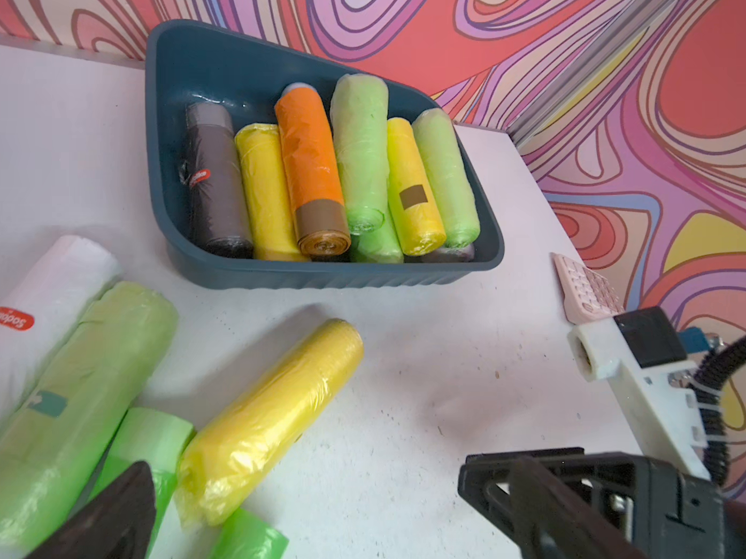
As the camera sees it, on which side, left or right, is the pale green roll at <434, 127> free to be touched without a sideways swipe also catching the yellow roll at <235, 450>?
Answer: right
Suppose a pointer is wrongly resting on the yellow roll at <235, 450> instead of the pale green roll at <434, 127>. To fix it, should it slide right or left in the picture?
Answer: right
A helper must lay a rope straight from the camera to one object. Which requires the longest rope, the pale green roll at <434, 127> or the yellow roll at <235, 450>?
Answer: the pale green roll
